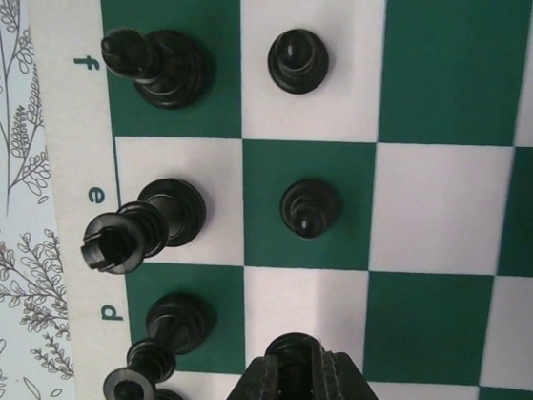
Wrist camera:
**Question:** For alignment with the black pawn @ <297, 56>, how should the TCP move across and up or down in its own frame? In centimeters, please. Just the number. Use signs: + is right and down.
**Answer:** [-0.2, -6.8]

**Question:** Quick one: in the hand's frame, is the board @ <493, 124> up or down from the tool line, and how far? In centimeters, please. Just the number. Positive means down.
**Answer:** -5.1

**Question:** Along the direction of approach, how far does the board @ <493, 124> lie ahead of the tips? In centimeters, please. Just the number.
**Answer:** 4.0

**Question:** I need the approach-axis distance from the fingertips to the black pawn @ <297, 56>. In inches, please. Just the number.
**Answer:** 0.9

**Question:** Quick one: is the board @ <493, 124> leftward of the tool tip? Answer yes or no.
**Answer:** no

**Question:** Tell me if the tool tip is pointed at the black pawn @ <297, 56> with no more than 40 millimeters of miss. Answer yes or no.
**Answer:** no

